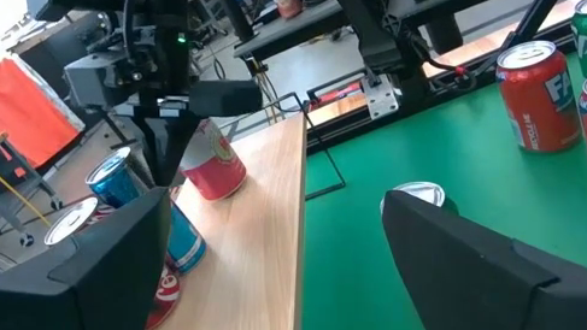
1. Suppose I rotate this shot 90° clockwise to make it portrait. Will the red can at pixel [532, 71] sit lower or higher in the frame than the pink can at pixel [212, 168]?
Lower
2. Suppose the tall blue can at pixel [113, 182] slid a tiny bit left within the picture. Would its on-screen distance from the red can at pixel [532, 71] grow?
Yes
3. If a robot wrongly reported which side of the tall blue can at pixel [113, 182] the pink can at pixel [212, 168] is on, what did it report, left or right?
Left
